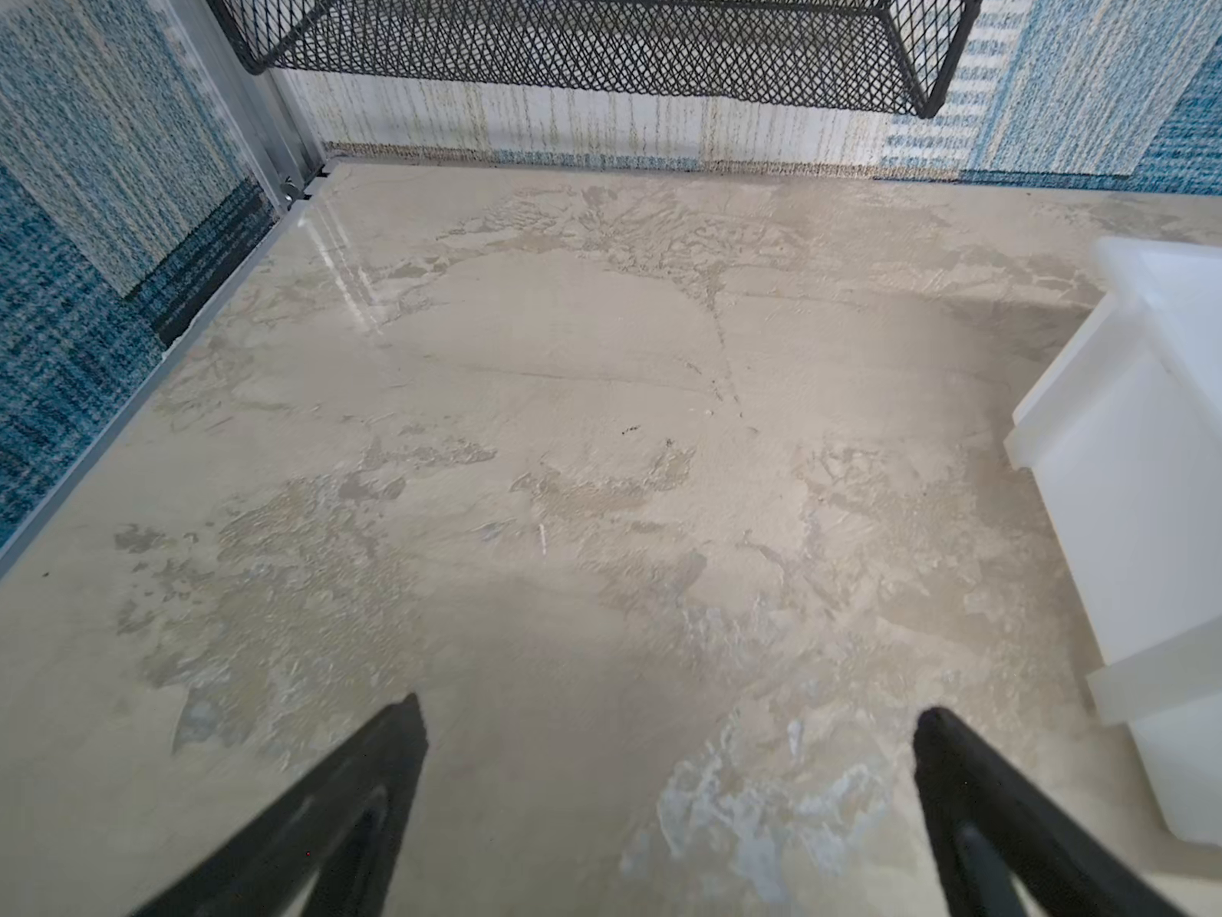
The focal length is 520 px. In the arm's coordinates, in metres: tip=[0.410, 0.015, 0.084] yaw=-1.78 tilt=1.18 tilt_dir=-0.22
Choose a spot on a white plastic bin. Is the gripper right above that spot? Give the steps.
White plastic bin: pixel (1220, 435)
Spot straight below the gripper: (664, 806)
Gap right in the picture ≈ 0.139 m
Gap up in the picture ≈ 0.061 m
Picture right, in the arm's axes = (cos(yaw), sin(yaw)) = (cos(-1.78), sin(-1.78)) = (-0.208, -0.978)
Picture up, in the arm's axes = (-sin(yaw), cos(yaw)) = (0.978, -0.208)
Move = gap right * picture right + gap up * picture up = 0.139 * (-0.208, -0.978) + 0.061 * (0.978, -0.208) = (0.031, -0.149) m
New position = tip + move = (0.410, 0.015) + (0.031, -0.149) = (0.441, -0.134) m
Distance to move = sqrt(0.031^2 + (-0.149)^2) = 0.152 m
Lined up (within 0.02 m)? 0.152 >= 0.02, so no
